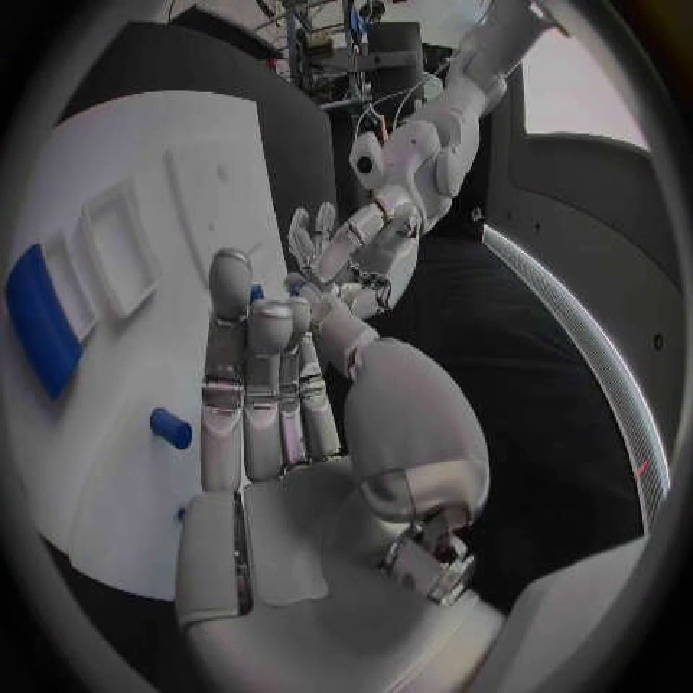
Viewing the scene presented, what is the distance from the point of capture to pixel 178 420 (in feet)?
0.340

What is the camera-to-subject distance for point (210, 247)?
0.155 metres

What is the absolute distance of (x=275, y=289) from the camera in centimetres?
28.9

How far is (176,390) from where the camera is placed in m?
0.132

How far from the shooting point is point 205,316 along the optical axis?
16.7cm

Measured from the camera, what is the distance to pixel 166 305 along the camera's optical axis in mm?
120

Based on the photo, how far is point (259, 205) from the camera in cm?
22.5

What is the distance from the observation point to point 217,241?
163mm

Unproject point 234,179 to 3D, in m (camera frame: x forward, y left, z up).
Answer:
(0.170, 0.121, 0.152)

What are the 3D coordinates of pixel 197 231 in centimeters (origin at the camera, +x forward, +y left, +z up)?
(13.6, 13.1, 8.4)

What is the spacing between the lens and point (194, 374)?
0.152 meters

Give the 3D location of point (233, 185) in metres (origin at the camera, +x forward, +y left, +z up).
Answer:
(0.170, 0.122, 0.145)
